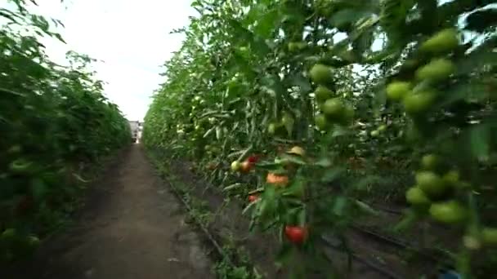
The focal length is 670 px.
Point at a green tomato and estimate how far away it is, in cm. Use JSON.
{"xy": [436, 70], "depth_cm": 115.8}
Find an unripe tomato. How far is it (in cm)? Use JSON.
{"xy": [448, 212], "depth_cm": 116.4}
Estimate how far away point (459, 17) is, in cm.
126.3
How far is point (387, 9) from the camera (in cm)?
135.5
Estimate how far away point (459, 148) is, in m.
1.180
